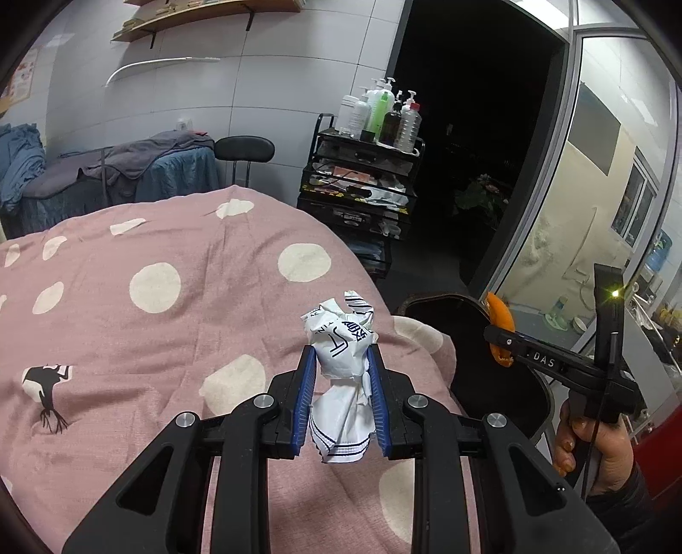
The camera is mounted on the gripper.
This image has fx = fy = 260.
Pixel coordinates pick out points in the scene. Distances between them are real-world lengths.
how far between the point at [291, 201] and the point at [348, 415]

About 1388 millimeters apart.

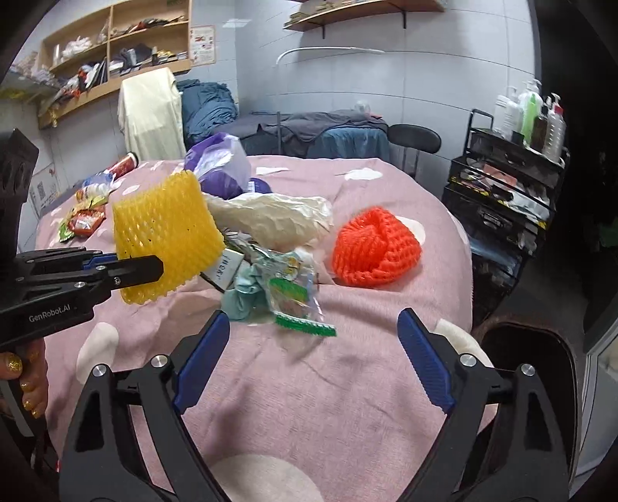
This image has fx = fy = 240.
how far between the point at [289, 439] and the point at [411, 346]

About 83 millimeters apart.

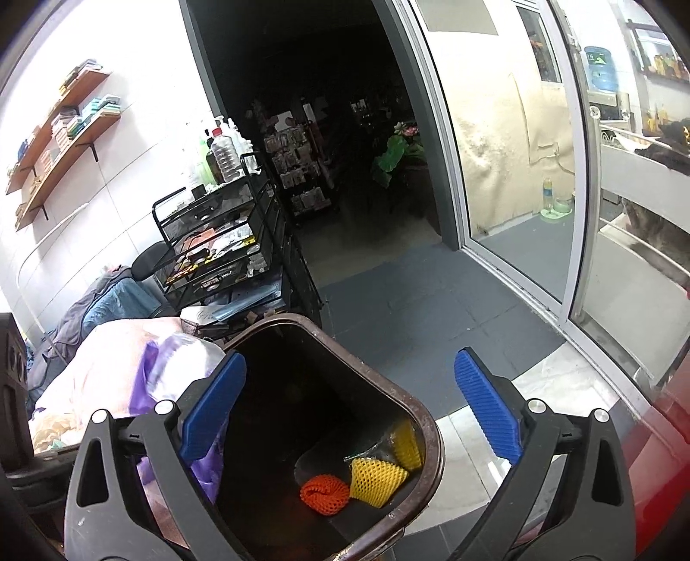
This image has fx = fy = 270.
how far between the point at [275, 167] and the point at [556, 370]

About 3184 millimeters apart.

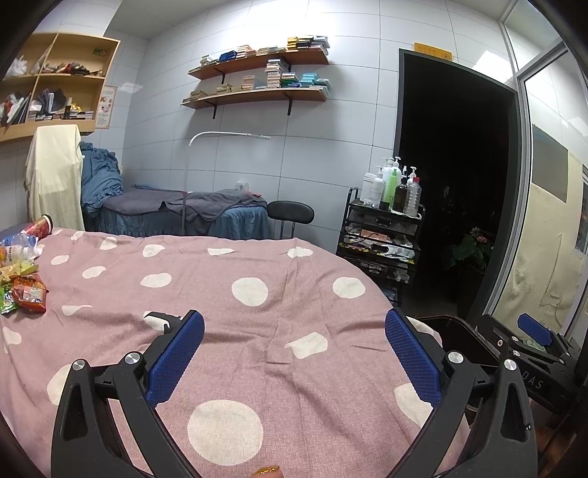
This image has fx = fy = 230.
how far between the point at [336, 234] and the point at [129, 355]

About 1496 millimeters apart.

